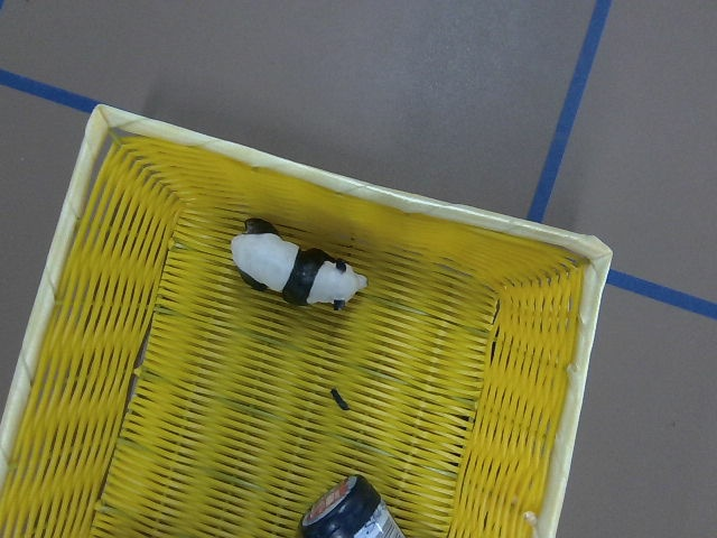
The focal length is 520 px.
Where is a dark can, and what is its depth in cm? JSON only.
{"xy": [352, 510], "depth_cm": 28.5}
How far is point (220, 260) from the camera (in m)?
0.33
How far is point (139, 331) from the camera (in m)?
0.33
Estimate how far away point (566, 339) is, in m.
0.27
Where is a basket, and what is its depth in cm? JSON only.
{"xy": [173, 409], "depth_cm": 32.8}
